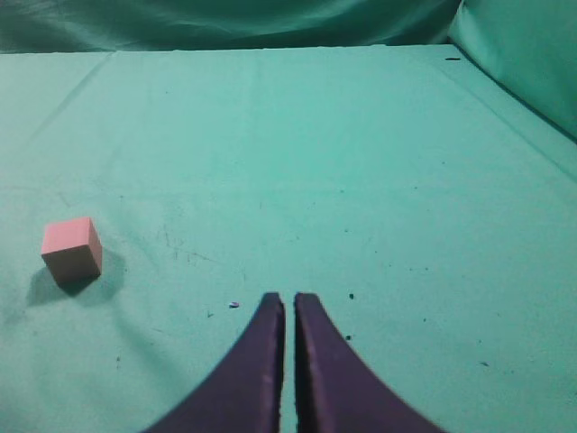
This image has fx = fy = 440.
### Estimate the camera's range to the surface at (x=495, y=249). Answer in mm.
318 millimeters.

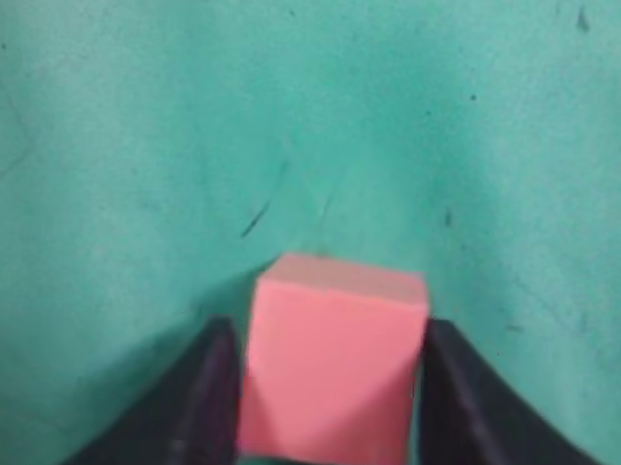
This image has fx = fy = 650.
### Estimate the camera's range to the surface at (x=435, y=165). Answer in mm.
138 millimeters.

